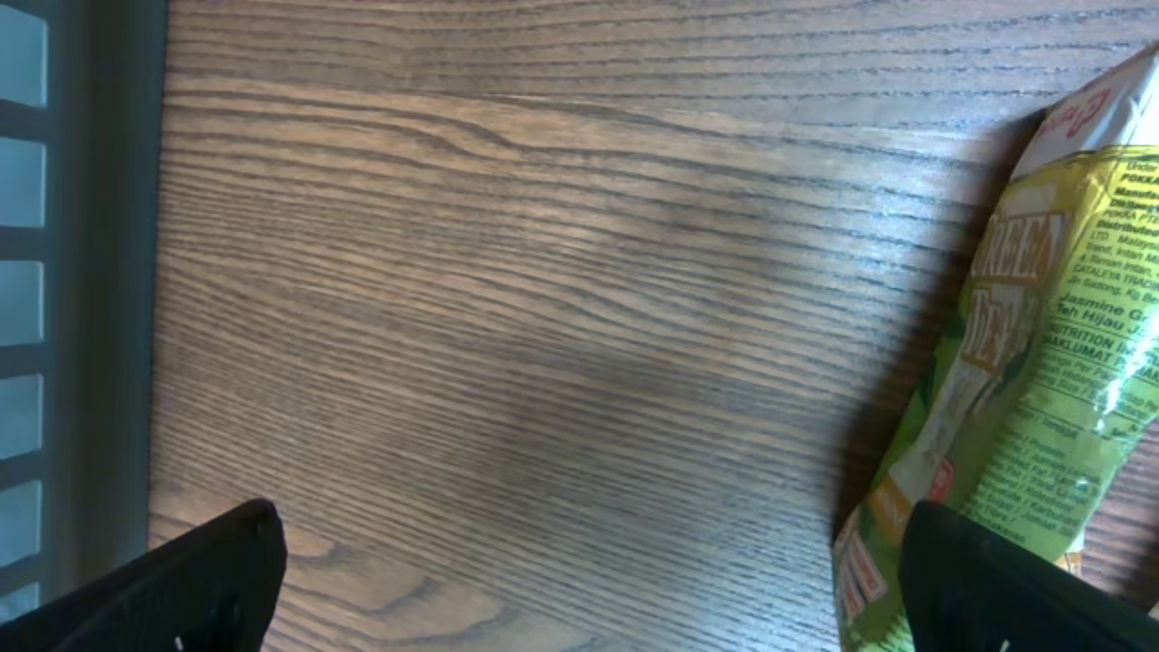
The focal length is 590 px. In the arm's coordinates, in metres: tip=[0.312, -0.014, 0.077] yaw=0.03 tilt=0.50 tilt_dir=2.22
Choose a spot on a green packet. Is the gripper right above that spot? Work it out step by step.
Green packet: pixel (1033, 408)
Spot straight below the gripper: (663, 427)
Error right in the image ≈ 0.072 m
Error up in the image ≈ 0.021 m
Image right, in the arm's axes = (cos(yaw), sin(yaw)) = (cos(0.03), sin(0.03)) = (1.000, 0.030)
Image up, in the arm's axes = (-sin(yaw), cos(yaw)) = (-0.030, 1.000)
Move = error right * image right + error up * image up = 0.072 * (1.000, 0.030) + 0.021 * (-0.030, 1.000) = (0.071, 0.023) m
Target = tip + move = (0.312, -0.014) + (0.071, 0.023) = (0.383, 0.009) m
Distance to move = sqrt(0.071^2 + 0.023^2) = 0.075 m
Lined up (within 0.02 m)? 0.075 >= 0.02, so no
